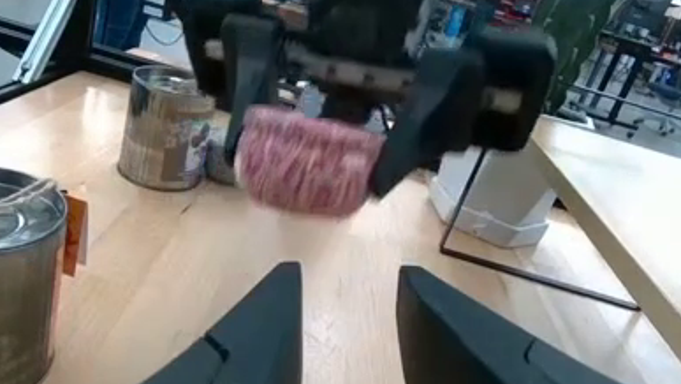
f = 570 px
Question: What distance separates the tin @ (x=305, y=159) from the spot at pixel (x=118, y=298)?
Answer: about 7.5 inches

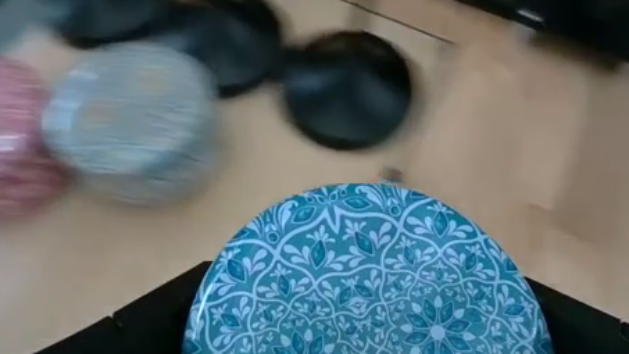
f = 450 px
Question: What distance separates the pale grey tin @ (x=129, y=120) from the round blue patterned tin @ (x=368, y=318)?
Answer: about 5.1 inches

